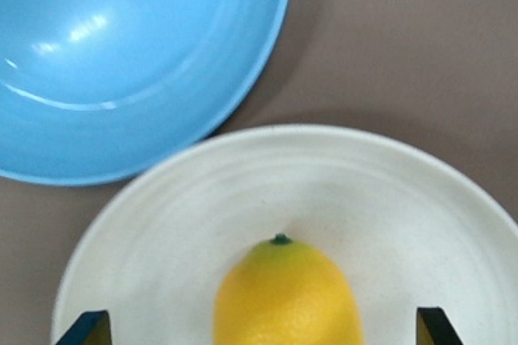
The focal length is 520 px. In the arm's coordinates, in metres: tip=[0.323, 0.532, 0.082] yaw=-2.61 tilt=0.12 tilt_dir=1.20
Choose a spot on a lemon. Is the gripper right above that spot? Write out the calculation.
Lemon: at (287, 333)
Spot straight below the gripper: (281, 254)
Offset right in the picture ~ 0.004 m
Offset up in the picture ~ -0.022 m
Picture right, in the arm's axes = (cos(yaw), sin(yaw)) = (cos(-2.61), sin(-2.61)) = (-0.862, -0.507)
Picture up, in the arm's axes = (-sin(yaw), cos(yaw)) = (0.507, -0.862)
Move = offset right * picture right + offset up * picture up = 0.004 * (-0.862, -0.507) + (-0.022) * (0.507, -0.862) = (-0.015, 0.017) m
New position = tip + move = (0.323, 0.532) + (-0.015, 0.017) = (0.308, 0.549) m
Distance to move = sqrt((-0.015)**2 + 0.017**2) = 0.023 m
Lined up (within 0.02 m)? 0.023 >= 0.02, so no
